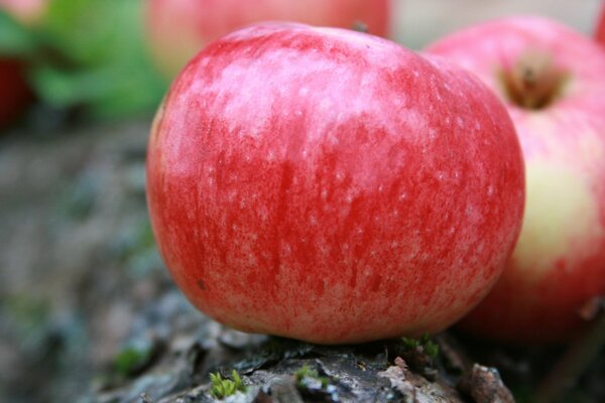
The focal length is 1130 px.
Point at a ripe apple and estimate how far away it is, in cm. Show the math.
Position in the image: (332, 186)
Endpoints: (147, 156), (519, 214)
Apparent span = √((519 - 147)² + (214 - 156)²) = 376 px
Actual span ≈ 7.3 cm
Depth = focal length × actual span / apparent span = 1130 × 7.3 / 376 = 21.9 cm
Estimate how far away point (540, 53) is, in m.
0.281
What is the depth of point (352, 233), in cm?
21.5
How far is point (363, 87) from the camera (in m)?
0.217
